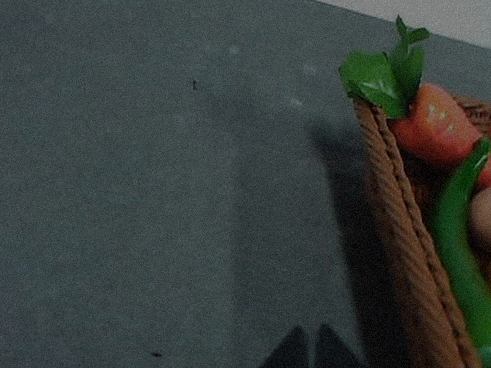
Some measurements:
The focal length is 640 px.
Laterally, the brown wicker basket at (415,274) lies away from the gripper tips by 4 cm right.
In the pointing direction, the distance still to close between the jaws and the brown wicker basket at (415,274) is 13 cm.
